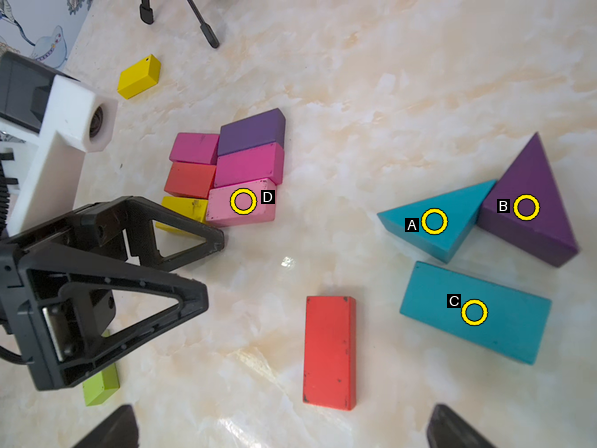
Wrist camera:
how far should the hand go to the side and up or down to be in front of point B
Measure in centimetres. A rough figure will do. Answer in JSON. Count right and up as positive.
{"right_cm": 11, "up_cm": 4}

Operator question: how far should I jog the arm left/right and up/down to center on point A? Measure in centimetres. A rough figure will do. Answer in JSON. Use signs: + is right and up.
{"right_cm": 8, "up_cm": 3}

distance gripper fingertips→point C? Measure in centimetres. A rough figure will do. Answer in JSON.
{"value_cm": 11}

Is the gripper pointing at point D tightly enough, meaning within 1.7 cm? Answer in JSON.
{"value": false}

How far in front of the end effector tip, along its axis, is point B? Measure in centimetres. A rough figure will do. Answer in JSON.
{"value_cm": 7}

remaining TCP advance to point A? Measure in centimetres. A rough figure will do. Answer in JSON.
{"value_cm": 8}

